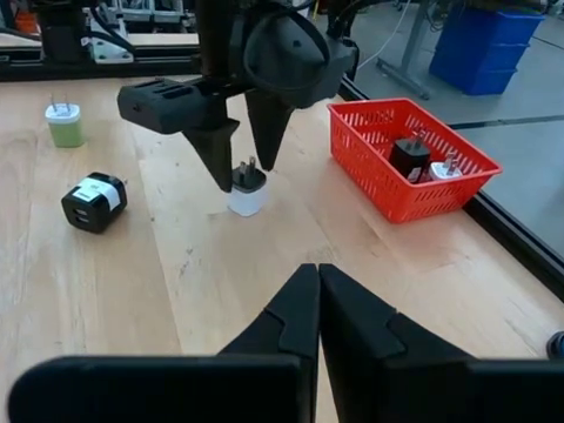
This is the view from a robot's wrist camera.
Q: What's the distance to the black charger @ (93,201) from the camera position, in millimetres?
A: 289 millimetres
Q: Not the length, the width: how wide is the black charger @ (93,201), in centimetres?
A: 5.1 centimetres
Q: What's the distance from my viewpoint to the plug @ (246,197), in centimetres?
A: 33.3 centimetres
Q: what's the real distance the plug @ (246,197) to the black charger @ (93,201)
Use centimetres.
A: 12.2 centimetres
